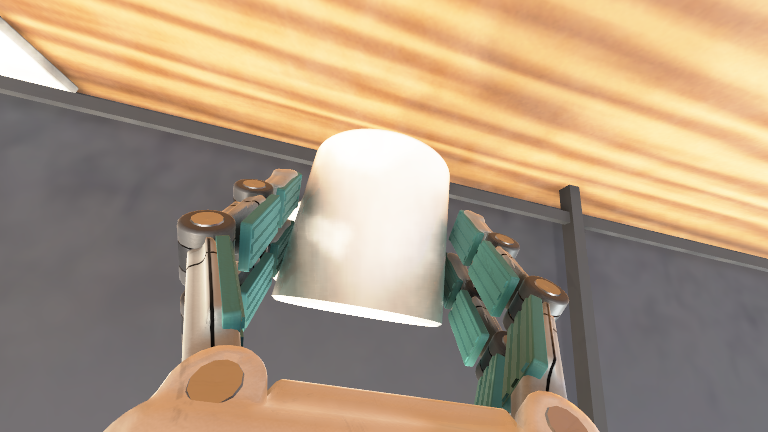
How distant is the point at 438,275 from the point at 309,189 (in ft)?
0.260

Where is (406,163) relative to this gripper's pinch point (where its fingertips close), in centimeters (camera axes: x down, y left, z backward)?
(-4.0, -1.7, 0.8)

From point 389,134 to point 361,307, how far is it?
0.085m

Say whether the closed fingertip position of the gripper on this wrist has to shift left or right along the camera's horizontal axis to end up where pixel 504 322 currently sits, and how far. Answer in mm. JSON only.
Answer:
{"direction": "right", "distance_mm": 51}

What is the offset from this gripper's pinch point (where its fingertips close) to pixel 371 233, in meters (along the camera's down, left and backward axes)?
(-0.006, 0.000, 0.025)

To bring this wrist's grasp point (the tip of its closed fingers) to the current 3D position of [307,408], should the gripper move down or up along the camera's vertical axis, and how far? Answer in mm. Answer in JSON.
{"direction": "down", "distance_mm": 17}

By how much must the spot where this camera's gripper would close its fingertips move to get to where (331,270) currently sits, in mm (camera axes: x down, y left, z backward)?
(9, 16, 30)

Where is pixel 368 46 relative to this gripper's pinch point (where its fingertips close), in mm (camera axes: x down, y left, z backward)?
(-168, 9, -111)

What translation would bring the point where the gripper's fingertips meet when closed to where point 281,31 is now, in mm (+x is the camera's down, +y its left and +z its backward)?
(-181, 88, -110)

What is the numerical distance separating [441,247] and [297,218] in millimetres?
76

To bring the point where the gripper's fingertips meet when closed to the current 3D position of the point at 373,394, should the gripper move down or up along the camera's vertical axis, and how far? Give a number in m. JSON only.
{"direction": "down", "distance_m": 0.019}

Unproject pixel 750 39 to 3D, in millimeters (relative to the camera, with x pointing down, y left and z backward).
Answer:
(-129, -268, -208)

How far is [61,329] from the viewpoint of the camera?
29.8cm

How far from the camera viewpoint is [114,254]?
331 millimetres

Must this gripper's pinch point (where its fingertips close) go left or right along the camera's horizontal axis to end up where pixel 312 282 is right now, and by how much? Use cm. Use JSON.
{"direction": "left", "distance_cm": 2.4}

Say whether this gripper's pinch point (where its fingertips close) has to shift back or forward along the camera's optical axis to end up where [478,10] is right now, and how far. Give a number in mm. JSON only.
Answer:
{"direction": "forward", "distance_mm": 69}

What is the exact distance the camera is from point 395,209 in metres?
0.130

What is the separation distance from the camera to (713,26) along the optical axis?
20.4 cm

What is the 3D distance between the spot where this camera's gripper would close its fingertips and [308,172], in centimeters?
29.6

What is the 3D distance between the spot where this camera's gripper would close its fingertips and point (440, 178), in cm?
5.0
